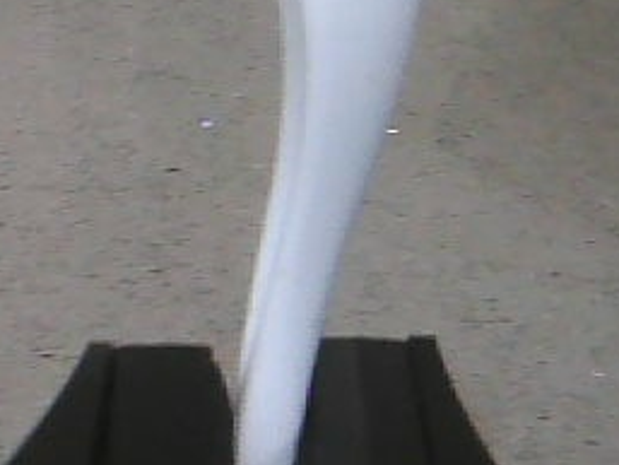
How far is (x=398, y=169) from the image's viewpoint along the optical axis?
0.614 m

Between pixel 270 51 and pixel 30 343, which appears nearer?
pixel 30 343

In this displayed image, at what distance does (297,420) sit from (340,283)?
17.64 inches

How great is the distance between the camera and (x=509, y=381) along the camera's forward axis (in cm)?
52.4

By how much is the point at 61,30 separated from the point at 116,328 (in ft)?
0.765

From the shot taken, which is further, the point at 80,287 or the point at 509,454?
the point at 80,287

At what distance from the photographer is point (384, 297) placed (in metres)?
0.555

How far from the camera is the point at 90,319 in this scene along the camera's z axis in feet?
1.762

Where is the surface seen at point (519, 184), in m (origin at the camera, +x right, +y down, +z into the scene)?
(0.107, -0.025, 0.612)

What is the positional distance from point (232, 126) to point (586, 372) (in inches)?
8.86

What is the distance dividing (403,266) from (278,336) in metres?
0.471

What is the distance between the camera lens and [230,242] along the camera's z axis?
1.884 feet

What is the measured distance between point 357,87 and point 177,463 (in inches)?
1.33

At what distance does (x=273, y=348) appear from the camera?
3.98 inches

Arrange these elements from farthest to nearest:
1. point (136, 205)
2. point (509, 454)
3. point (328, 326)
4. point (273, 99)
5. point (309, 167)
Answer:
point (273, 99), point (136, 205), point (328, 326), point (509, 454), point (309, 167)

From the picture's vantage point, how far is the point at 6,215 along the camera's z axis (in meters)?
0.582

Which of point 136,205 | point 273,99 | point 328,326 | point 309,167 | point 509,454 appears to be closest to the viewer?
point 309,167

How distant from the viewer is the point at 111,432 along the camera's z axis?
100mm

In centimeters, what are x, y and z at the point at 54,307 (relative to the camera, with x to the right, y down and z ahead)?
(-11.6, 3.4, 54.1)

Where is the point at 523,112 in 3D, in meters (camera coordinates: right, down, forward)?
(0.117, -0.066, 0.650)

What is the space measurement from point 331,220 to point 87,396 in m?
0.026

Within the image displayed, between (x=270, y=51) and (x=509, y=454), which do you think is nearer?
(x=509, y=454)

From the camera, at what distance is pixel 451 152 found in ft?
2.056
